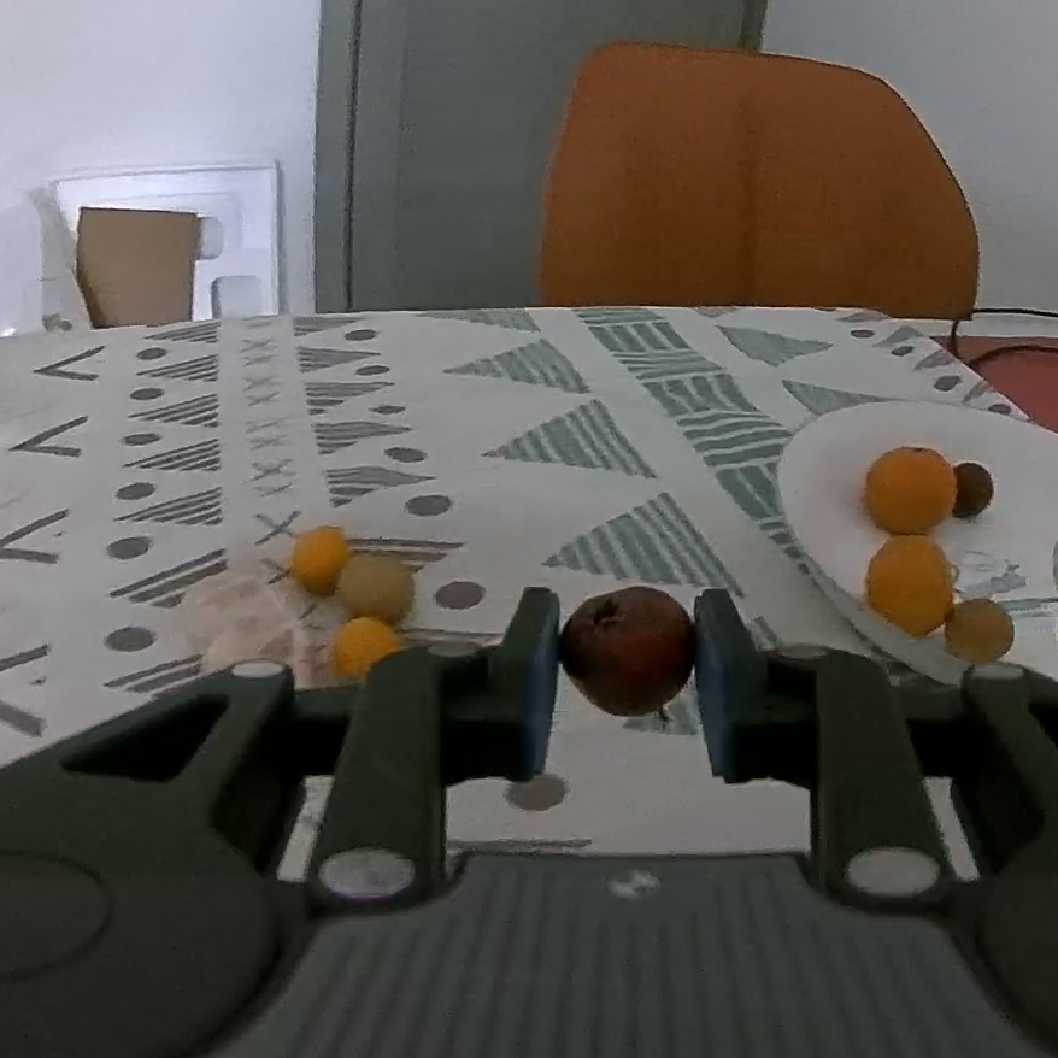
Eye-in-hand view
To reach where the dark red fruit seen at x=629, y=640 sits, must the brownish-green round fruit seen at x=375, y=586 move closer to the camera or farther from the camera?
closer
In the picture, is the dark red fruit seen at x=629, y=640 further left or further right than the brownish-green round fruit seen at x=375, y=586?
right
is the dark red fruit seen at x=629, y=640 too wide for a gripper opening of 10 millimeters? Write 1 for yes and 0 for no.
1
